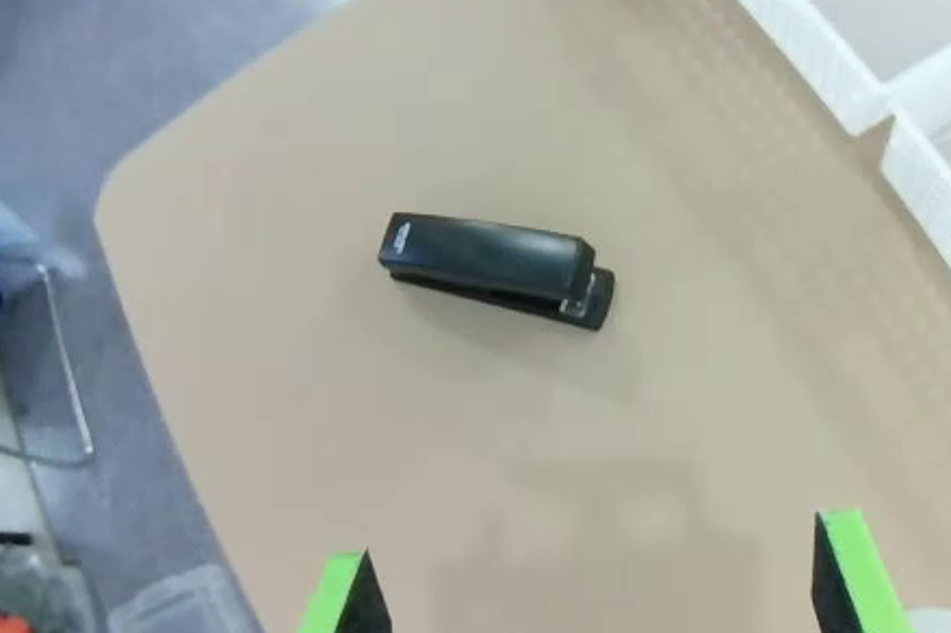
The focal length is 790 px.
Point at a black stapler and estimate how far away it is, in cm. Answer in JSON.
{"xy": [516, 267], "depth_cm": 36.5}
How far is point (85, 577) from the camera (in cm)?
135.2
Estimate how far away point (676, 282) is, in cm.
40.8
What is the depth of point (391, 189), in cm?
44.5
